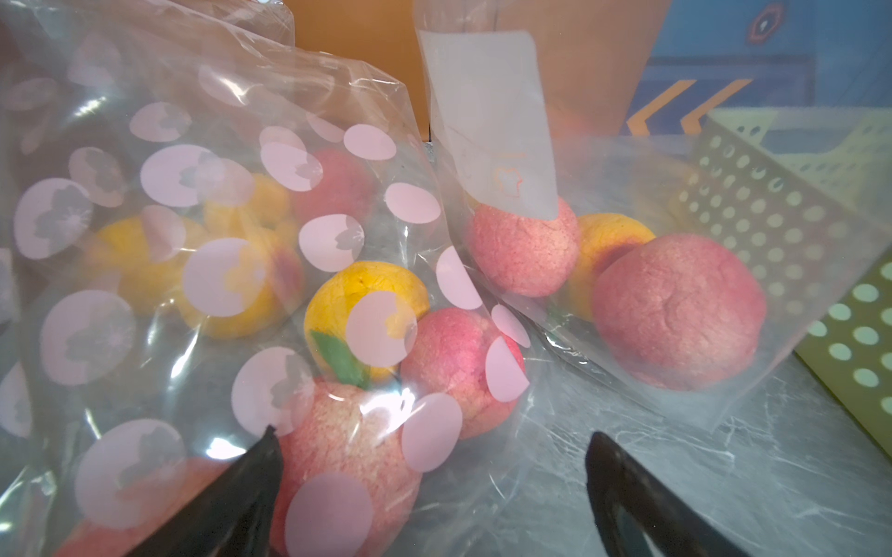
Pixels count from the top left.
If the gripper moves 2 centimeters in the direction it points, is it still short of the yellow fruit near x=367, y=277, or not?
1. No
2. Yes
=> 2
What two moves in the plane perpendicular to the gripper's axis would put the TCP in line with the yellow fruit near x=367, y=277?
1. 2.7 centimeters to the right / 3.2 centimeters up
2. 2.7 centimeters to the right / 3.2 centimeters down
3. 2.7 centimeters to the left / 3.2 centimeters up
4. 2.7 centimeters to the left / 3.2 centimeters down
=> 3
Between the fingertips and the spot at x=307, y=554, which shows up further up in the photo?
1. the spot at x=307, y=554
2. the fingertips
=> 2
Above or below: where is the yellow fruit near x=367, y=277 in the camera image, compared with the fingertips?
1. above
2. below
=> 1
